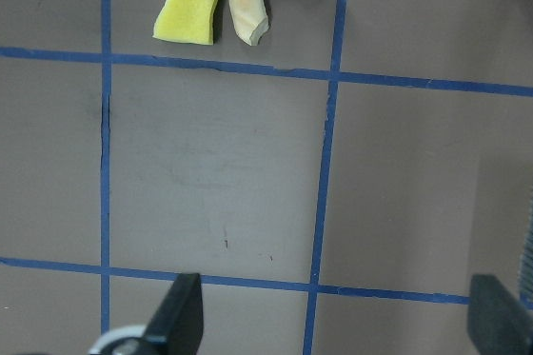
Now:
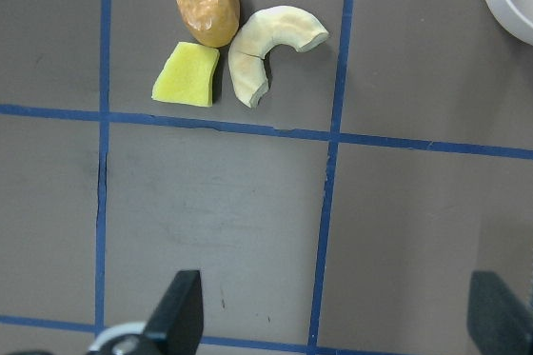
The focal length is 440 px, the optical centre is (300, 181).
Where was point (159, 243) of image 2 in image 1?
[162, 184]
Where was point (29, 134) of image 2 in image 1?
[32, 77]
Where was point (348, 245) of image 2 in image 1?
[349, 184]
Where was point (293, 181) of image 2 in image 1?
[294, 120]
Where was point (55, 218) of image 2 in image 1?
[59, 160]
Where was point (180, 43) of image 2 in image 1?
out of view
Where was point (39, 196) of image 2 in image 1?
[43, 139]
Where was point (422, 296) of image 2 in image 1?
[421, 234]
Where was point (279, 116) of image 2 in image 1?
[279, 55]
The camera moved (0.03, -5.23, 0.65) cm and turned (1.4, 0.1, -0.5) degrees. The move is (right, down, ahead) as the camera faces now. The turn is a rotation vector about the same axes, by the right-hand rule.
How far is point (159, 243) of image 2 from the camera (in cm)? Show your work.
Same point in image 1: (162, 184)
Lens distortion: small
Without the rotation = (162, 184) rotated by (-1.4, -0.1, 0.5) degrees = (161, 194)
Parallax in y = 194 - 243 = -49 px
Pixels from centre = 194 - 181 = 13 px
Depth = (focal length * move down - pixels from centre * move ahead) / parallax = (440 * (-5.23) - 13 * 0.65) / (-49) = (-2301.2 - 8.45) / (-49) = -2309.65 / (-49) = 47.1 cm
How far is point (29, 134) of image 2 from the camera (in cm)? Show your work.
Same point in image 1: (32, 77)
Lens distortion: small
Without the rotation = (32, 77) rotated by (-1.4, -0.1, 0.5) degrees = (33, 86)
Parallax in y = 86 - 134 = -48 px
Pixels from centre = 86 - 181 = -95 px
Depth = (focal length * move down - pixels from centre * move ahead) / parallax = (440 * (-5.23) - (-95) * 0.65) / (-48) = (-2301.2 - (-61.75)) / (-48) = -2239.45 / (-48) = 46.7 cm
